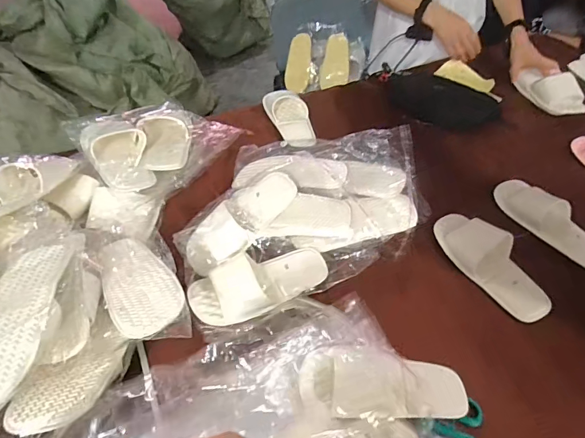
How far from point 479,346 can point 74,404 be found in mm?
583

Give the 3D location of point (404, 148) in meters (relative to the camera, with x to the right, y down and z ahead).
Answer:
(0.214, -0.135, 0.773)

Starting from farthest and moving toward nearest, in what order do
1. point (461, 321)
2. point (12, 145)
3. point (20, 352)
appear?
1. point (12, 145)
2. point (461, 321)
3. point (20, 352)

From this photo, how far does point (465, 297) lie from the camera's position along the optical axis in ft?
2.233

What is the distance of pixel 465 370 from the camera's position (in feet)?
2.077

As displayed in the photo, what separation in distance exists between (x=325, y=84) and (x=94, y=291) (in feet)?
4.178

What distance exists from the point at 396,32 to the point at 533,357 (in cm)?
97.8

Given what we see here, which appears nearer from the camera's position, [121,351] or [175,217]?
[121,351]

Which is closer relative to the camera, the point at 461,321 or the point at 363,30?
the point at 461,321

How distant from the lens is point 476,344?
644 mm

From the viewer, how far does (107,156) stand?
79.2cm

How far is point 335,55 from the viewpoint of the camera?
1.589 metres

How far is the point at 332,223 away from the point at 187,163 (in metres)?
0.324

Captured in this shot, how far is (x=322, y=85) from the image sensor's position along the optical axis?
1594 mm

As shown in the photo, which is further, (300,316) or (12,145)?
(12,145)

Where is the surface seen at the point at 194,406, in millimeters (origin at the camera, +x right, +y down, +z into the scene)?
(-127, 243, 523)

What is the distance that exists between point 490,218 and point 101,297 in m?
0.722

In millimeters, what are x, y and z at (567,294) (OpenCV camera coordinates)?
(469, 130, 688)

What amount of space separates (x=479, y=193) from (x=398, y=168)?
0.718 ft

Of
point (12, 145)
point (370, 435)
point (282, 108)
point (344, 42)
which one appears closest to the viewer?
point (370, 435)

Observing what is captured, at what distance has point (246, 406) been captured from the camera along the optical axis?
536 mm

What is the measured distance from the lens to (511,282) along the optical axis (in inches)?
27.12

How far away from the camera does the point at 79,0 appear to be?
1550 mm
